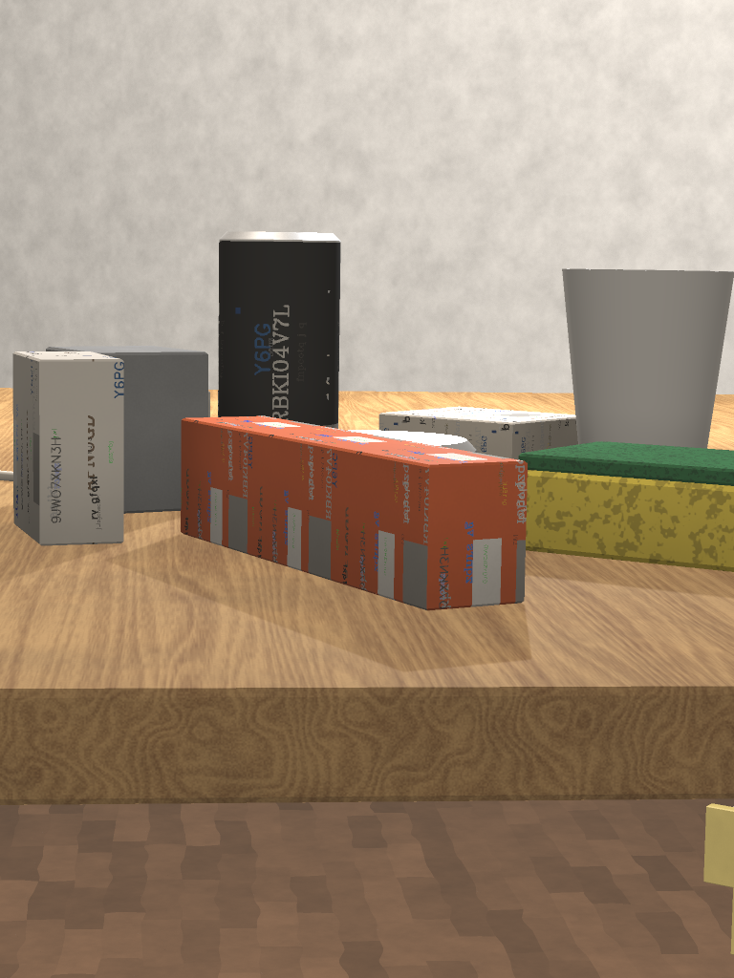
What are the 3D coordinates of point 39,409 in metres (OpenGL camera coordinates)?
(-0.121, 0.030, -0.751)

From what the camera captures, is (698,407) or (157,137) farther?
(157,137)

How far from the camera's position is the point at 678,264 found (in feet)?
11.611

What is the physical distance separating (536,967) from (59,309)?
227.8 cm

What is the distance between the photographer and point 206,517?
2.536 ft

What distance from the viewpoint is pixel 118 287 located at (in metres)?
4.264

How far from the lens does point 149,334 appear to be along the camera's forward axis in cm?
422.8

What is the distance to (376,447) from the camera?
680mm

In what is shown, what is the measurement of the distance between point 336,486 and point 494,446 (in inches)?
12.85

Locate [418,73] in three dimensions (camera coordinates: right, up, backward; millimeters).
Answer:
(96, 783, -3805)

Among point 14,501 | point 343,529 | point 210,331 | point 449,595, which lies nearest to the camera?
point 449,595

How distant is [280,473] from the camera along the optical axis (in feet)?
2.348

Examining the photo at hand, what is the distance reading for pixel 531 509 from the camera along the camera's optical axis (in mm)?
759

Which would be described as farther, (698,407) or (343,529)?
(698,407)

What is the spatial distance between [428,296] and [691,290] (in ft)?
9.515

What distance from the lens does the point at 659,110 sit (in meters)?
3.534

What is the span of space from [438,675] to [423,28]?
133.20 inches

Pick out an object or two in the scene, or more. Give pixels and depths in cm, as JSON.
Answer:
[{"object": "can", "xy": [279, 326], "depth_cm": 107.3}, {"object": "box", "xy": [359, 508], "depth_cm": 66.5}]
